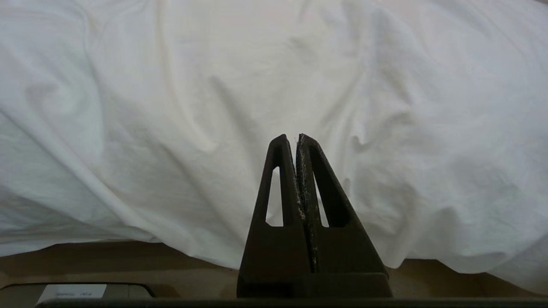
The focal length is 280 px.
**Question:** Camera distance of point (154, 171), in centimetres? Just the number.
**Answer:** 27.8

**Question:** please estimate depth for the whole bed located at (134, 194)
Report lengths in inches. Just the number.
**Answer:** 11.5

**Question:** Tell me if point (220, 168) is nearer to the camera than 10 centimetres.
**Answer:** No.

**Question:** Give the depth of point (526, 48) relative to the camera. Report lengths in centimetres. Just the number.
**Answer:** 27.3

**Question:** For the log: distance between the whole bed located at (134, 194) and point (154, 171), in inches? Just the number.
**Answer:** 1.6

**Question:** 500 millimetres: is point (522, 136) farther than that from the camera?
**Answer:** No.

